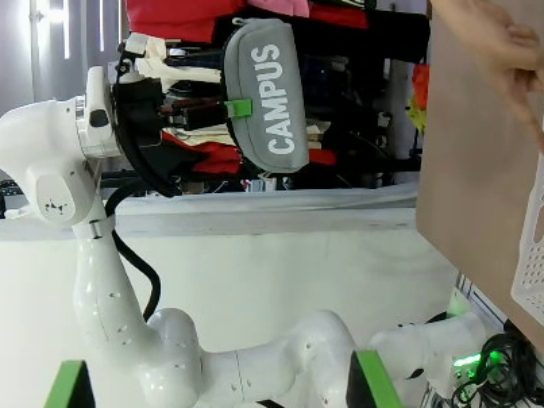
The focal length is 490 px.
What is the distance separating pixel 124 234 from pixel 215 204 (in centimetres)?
51.8

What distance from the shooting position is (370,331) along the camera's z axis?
218.7cm

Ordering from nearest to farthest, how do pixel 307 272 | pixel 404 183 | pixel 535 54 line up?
pixel 535 54 < pixel 307 272 < pixel 404 183

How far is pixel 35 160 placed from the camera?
596 mm

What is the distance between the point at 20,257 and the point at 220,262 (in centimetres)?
80.5

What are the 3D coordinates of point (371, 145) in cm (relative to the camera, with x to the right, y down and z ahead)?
(58.1, -34.0, 279.2)

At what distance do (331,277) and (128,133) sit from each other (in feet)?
5.163

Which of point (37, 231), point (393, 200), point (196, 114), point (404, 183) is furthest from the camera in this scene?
point (404, 183)

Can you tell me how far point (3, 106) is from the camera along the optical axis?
2.909 metres

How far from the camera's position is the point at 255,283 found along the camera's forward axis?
1998 millimetres

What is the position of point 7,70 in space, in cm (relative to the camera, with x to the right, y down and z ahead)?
(-180.5, -94.9, 296.1)

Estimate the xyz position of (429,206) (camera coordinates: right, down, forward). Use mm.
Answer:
(317, 2, 950)

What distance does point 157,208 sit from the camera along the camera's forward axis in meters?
2.193

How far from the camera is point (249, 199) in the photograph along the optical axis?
235.0 centimetres

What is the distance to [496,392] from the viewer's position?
33.58 inches

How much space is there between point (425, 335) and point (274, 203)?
140.4 centimetres

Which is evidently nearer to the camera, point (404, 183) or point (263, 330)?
point (263, 330)

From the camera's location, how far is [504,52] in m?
0.439

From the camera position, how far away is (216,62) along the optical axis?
5.634ft

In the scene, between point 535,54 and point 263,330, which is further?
point 263,330

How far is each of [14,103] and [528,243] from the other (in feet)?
11.382

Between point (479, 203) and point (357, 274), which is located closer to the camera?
point (479, 203)

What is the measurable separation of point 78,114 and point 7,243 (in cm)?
138.4
